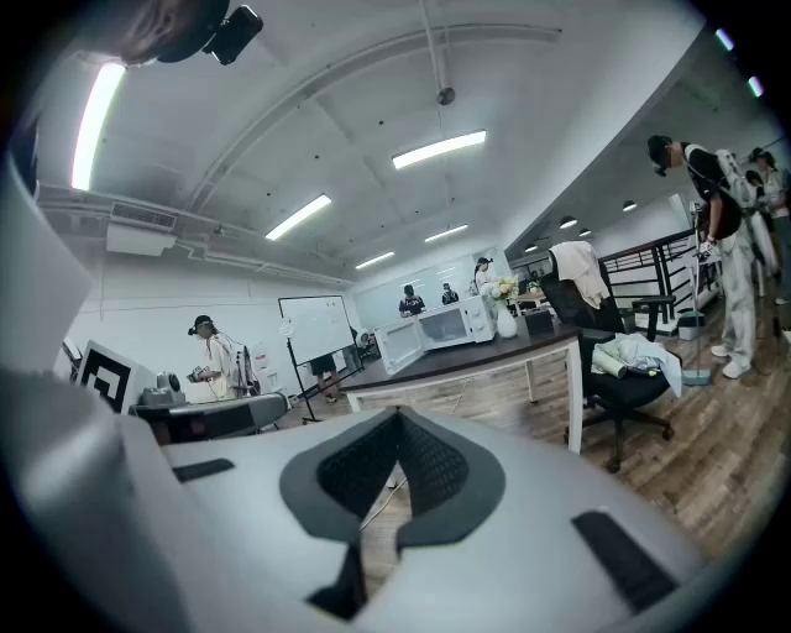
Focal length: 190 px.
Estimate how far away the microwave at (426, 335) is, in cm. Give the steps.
Physical span: about 59.8 cm
Edge pixels: (381, 351), (490, 314)
Span in pixels = sqrt((490 - 381)^2 + (351 - 314)^2) = 115 px
Distance from the camera = focal length * physical span / span in pixels = 190 * 59.8 / 115 = 98.8 cm
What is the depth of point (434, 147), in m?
1.770
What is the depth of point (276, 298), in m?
3.728
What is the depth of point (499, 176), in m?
3.622
